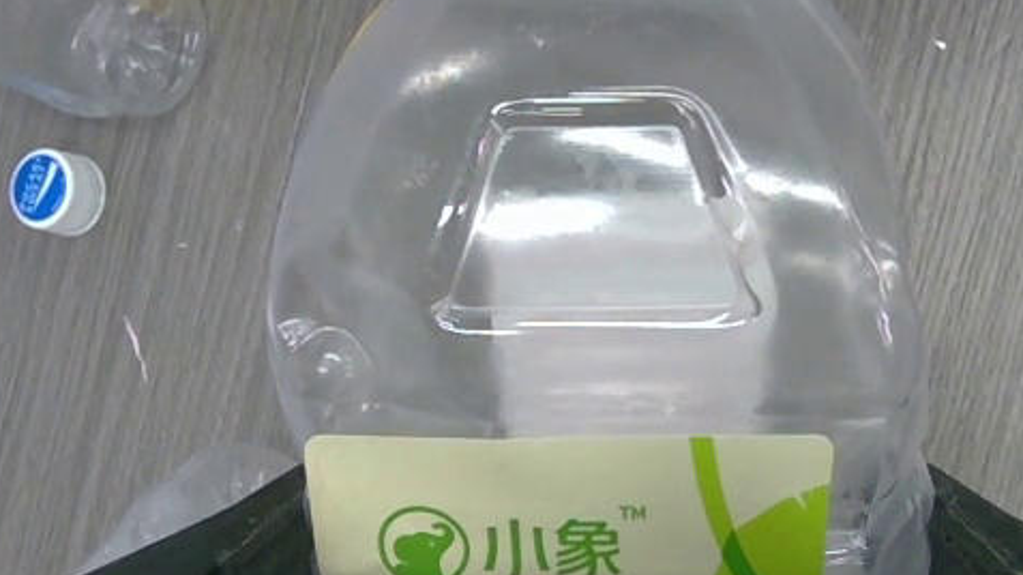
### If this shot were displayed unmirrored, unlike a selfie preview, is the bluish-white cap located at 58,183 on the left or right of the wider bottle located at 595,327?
left

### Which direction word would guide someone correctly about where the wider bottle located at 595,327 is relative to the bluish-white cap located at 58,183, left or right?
right

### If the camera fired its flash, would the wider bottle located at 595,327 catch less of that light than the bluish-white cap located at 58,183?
no

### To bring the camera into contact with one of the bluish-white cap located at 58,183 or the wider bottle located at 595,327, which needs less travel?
the wider bottle

